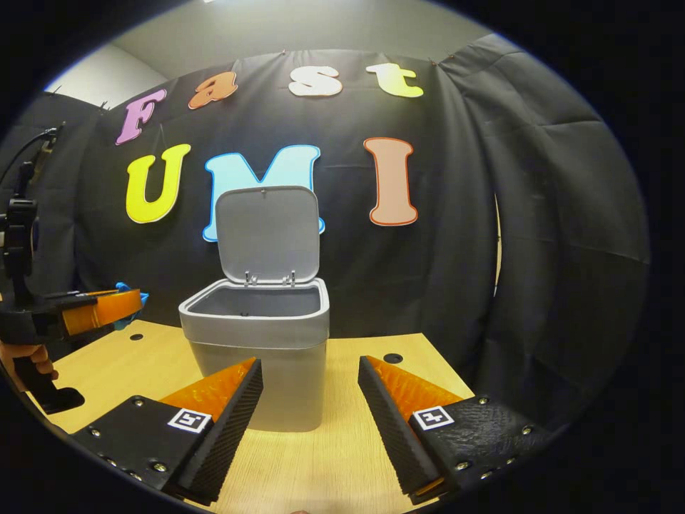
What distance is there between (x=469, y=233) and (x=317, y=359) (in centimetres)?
62.7

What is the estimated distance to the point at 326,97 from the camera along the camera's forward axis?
0.570 metres

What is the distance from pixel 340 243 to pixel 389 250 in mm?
150

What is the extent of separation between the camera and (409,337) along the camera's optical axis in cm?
70.4

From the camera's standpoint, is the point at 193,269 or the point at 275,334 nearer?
the point at 275,334

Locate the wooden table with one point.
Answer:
(342, 442)

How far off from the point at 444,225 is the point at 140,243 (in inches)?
39.83

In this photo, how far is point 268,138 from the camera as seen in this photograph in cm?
56.5

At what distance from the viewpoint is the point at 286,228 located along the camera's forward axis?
391 millimetres

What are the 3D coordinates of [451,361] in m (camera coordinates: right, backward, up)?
(0.421, -0.694, -0.427)

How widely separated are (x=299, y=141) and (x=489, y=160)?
0.637 meters

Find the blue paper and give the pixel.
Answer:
[125,288]

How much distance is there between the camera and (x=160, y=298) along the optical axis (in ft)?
1.962

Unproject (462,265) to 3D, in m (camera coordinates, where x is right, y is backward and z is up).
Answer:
(0.388, -0.658, -0.026)

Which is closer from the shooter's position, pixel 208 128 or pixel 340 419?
pixel 340 419

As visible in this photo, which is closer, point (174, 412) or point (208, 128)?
point (174, 412)

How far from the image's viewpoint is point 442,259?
66.9 centimetres

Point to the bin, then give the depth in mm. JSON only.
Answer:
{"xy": [289, 381], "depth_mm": 260}

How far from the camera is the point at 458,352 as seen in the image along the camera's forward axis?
68.8 centimetres

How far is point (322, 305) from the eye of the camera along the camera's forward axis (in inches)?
11.14
